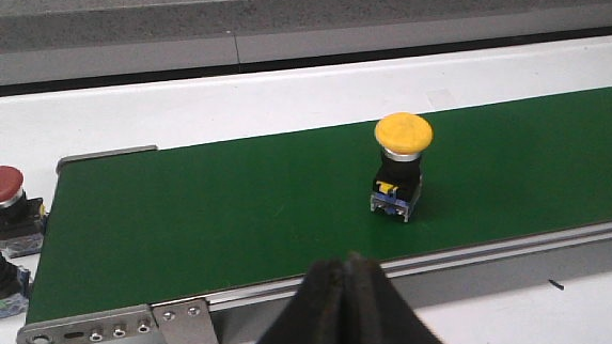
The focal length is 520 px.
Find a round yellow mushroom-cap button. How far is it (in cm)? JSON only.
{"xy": [402, 133], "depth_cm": 34.2}
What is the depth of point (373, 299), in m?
0.096
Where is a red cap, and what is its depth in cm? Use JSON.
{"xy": [11, 175], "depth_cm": 40.8}
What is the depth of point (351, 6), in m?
0.597
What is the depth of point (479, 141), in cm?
44.7
